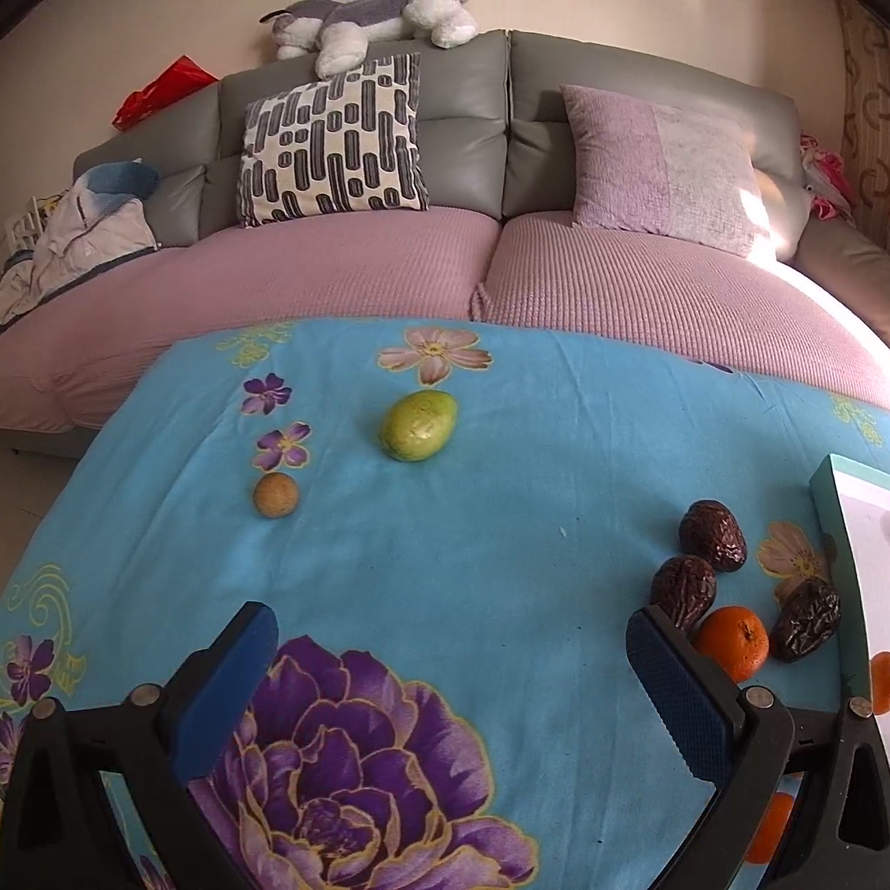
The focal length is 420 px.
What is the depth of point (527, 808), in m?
0.129
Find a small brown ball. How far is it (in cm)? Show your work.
Position in the image: (276, 495)
Endpoints: (269, 472), (281, 517)
Size in the image = √((281 − 269)² + (517 − 472)²) = 47 px
Physical size ≈ 2.6 cm
Distance from the camera = focal length × physical size / size in the image = 420 × 2.6 / 47 = 23.2 cm
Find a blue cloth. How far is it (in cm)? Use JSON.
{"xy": [510, 479], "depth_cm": 24.2}
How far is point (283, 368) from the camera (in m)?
0.314
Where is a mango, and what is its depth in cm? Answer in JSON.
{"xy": [418, 425], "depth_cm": 23.8}
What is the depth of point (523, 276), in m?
0.458
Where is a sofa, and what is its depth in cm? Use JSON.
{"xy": [372, 288], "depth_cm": 43.9}
